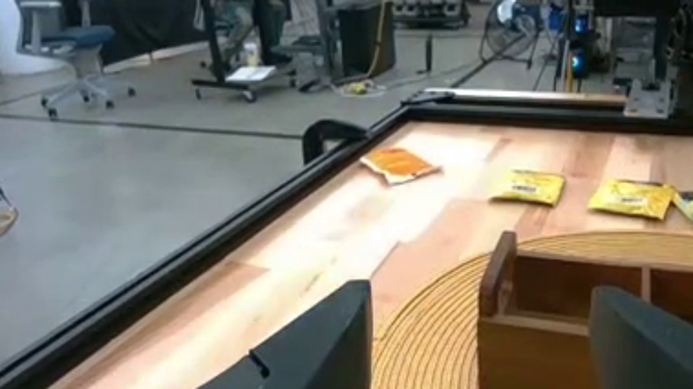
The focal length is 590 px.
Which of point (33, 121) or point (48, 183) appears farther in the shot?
point (33, 121)

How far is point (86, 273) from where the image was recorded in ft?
7.412

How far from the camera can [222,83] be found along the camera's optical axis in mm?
4299

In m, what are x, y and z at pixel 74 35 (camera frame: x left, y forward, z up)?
(1.754, 4.169, 1.038)

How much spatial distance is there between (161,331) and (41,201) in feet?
9.216

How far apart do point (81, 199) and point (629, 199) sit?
110.01 inches

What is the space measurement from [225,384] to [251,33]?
4.605 metres

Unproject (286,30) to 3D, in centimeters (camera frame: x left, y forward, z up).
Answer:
(44.4, 468.0, 126.1)

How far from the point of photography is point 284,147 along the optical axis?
324.7cm

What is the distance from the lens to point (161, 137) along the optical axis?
361.8 centimetres

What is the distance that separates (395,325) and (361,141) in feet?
1.167

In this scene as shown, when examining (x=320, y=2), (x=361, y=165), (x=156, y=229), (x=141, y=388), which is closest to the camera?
(x=141, y=388)

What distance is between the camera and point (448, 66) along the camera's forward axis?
4.202 meters

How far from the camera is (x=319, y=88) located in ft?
13.885

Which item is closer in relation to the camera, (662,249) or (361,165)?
(662,249)

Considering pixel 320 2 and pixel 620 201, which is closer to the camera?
pixel 620 201

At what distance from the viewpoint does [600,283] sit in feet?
1.066

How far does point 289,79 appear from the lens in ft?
14.456

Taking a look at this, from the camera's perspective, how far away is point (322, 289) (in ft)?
1.383

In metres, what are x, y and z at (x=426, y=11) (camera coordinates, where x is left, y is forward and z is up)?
(-0.645, 4.666, 1.446)

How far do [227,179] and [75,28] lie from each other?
221.2 cm

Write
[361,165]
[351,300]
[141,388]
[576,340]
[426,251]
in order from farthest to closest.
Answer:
[361,165]
[426,251]
[141,388]
[576,340]
[351,300]

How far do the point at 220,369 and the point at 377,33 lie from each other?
4060mm
